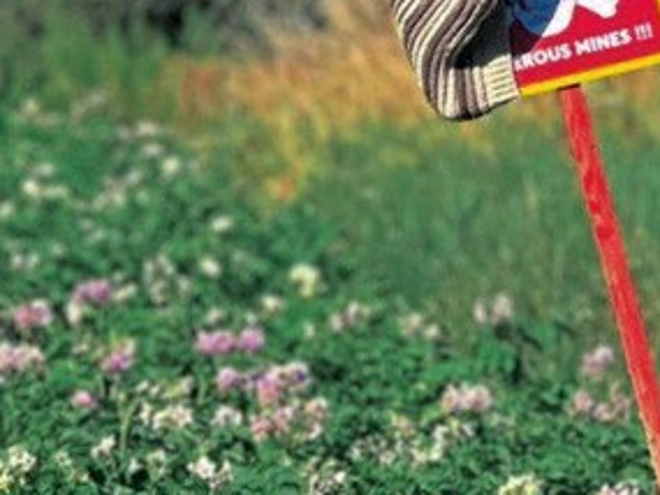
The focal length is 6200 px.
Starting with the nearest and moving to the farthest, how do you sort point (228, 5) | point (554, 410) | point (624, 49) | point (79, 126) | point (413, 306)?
point (624, 49), point (554, 410), point (413, 306), point (79, 126), point (228, 5)

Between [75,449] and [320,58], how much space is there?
71.4 feet

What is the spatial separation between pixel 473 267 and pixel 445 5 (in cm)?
1333

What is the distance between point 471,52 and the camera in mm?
10189

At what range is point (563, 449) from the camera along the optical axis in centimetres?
1394

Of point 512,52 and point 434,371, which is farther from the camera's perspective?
point 434,371

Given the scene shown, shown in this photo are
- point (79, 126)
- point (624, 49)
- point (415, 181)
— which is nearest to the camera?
point (624, 49)

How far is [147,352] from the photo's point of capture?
1718cm

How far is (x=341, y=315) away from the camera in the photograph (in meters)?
19.1

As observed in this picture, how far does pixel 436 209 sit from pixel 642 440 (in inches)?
442

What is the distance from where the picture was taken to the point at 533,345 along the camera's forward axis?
19.4m

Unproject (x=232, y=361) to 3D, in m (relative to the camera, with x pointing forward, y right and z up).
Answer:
(16.98, -0.27, -0.31)

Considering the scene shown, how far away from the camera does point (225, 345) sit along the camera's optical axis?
1693 cm

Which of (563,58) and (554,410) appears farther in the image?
(554,410)

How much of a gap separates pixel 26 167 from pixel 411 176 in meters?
1.97

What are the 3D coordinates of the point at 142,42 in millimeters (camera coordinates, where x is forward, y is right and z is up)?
(41127, -1245, 1360)

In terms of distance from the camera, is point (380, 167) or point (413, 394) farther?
point (380, 167)

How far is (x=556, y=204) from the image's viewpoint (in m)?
25.3

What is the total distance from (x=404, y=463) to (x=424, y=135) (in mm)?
16118

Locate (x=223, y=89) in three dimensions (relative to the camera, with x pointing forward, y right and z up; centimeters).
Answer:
(3663, -63, 94)

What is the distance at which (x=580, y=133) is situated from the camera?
10.1 m

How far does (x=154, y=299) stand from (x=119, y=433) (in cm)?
554

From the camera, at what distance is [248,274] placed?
2211cm
